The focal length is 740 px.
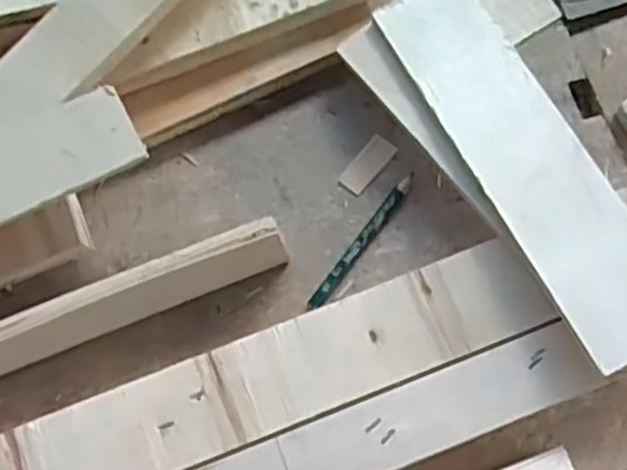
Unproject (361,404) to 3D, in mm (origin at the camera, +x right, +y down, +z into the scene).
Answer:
(24, 85, 369)

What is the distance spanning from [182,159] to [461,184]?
0.167 m

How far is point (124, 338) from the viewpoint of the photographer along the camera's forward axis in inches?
16.59

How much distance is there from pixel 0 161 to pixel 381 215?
197mm

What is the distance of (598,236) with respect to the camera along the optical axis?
35.7 cm

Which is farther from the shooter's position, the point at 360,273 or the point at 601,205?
the point at 360,273

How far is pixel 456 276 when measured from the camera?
38.2 cm

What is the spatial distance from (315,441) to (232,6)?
242mm

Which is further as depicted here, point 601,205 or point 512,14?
point 512,14

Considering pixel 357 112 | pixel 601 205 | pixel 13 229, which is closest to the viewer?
pixel 601 205

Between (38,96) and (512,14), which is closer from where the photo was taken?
(38,96)

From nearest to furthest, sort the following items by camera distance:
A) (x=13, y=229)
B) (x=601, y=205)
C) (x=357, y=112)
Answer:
(x=601, y=205) < (x=13, y=229) < (x=357, y=112)

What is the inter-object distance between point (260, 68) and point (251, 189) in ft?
0.230

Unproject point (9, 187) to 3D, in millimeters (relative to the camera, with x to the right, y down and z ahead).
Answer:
(-149, -23, 379)

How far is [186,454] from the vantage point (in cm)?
37.1

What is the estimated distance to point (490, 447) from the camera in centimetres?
39.1

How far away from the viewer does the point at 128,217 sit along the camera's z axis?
442 millimetres

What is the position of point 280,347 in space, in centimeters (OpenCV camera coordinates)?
(-1.7, 5.7, 38.0)

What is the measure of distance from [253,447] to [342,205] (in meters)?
0.143

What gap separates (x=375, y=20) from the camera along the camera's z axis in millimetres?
418

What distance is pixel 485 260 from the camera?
381 millimetres

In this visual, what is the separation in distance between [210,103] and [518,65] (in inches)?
6.86

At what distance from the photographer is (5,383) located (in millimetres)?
419
